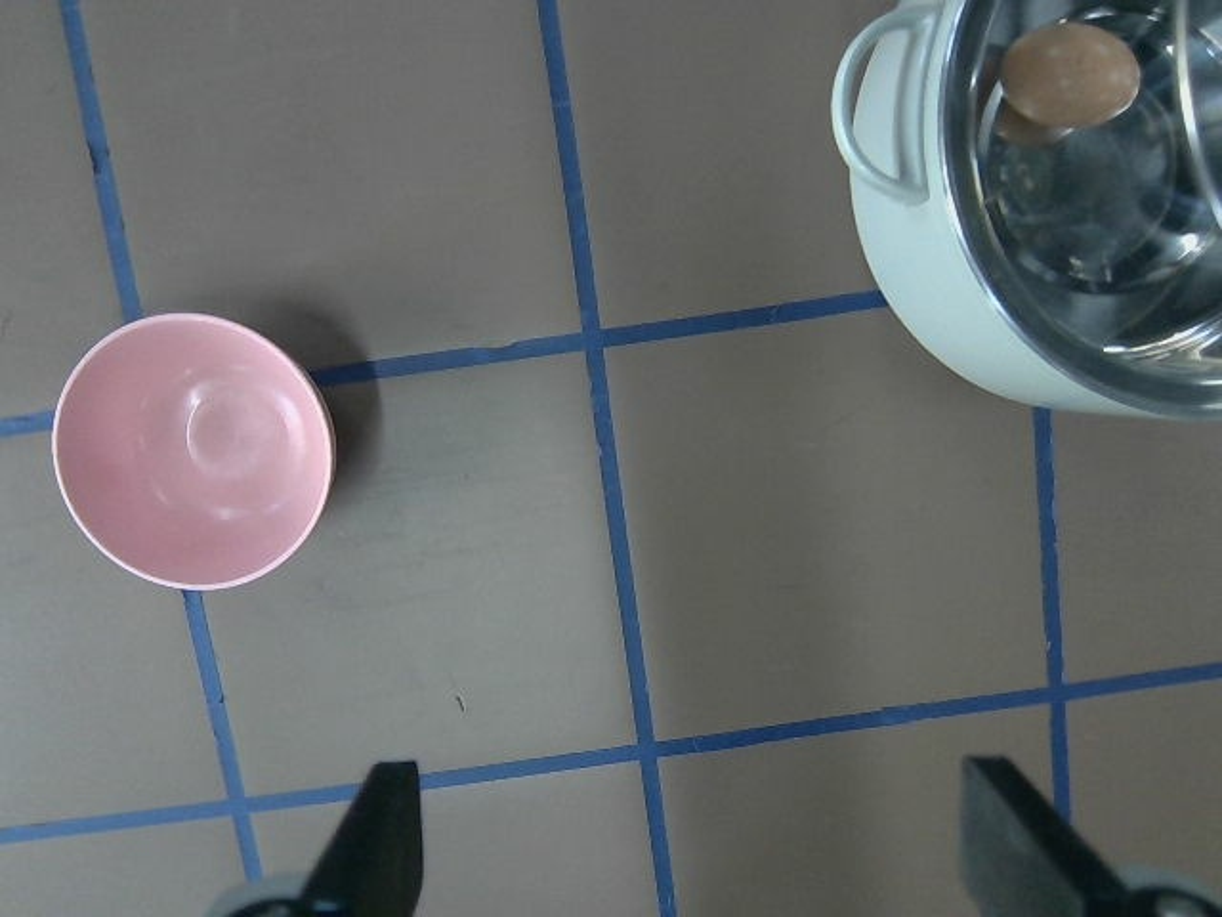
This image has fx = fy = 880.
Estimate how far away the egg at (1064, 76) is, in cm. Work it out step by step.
Real size: about 6.0 cm
Edges: (1001, 76), (1140, 76)
Size in pixels = 1140 - 1001 = 139 px
Depth = focal length * real size / size in pixels = 880 * 6.0 / 139 = 38.0 cm
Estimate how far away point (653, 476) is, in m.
0.49
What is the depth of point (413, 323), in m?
0.47
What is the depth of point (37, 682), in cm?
50.2
